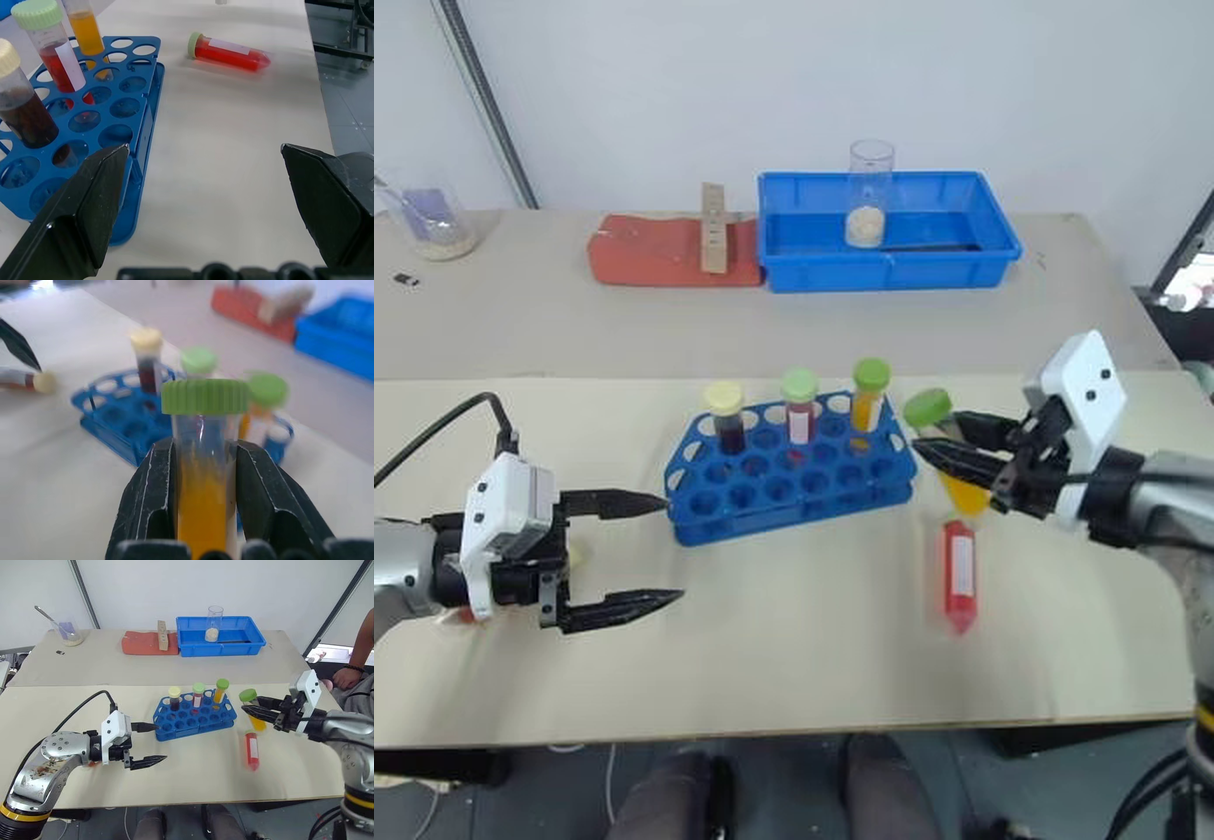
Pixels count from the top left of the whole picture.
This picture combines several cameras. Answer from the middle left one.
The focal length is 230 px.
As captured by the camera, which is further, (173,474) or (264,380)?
(264,380)

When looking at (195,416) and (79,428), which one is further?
(79,428)

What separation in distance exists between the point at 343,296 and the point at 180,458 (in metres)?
0.614

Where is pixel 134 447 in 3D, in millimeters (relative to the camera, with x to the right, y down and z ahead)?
(-51, 29, 238)

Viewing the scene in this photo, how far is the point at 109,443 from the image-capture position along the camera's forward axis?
11.05 inches

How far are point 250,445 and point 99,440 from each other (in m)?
0.250

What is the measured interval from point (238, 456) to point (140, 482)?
39 millimetres

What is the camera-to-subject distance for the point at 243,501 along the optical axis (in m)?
0.078

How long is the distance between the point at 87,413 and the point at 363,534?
31.9cm

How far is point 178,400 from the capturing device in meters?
0.078

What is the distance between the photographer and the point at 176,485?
78 millimetres

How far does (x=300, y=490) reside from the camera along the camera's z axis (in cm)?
6.4

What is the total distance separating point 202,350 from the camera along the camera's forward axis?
22.4 centimetres

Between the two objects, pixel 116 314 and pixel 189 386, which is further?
pixel 116 314

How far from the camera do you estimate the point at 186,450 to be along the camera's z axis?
0.081m

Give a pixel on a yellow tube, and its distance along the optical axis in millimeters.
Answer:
[202, 479], 80 millimeters

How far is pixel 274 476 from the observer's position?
6.8 cm

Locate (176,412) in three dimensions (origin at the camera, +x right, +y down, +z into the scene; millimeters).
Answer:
(-3, -3, 80)
